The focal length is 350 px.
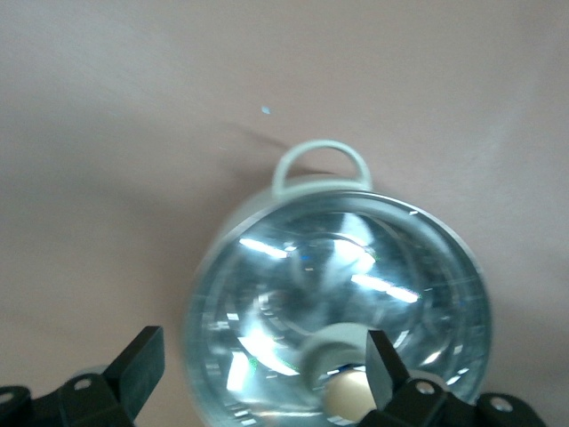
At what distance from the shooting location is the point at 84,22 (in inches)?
13.41

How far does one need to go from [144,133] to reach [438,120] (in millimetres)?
316

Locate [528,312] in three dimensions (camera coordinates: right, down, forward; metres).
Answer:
(0.296, 0.117, 0.418)

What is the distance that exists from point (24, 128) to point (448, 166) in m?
0.456

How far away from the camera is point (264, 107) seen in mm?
363

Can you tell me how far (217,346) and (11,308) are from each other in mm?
277

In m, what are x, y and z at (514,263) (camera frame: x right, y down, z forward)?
(0.270, 0.055, 0.406)

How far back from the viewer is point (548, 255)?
1.333 feet

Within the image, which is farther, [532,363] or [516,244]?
[532,363]

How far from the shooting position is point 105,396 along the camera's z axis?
97mm

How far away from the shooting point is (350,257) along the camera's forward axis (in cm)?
36.9

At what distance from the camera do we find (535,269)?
0.409 metres

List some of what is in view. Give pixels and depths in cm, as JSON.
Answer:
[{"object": "knob", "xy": [346, 391], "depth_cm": 20.7}]

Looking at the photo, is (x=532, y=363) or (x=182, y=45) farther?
(x=532, y=363)

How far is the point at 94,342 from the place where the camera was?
1.310ft

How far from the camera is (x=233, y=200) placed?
378 millimetres

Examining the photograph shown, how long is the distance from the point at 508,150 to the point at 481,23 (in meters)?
0.138

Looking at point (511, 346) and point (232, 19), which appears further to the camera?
point (511, 346)
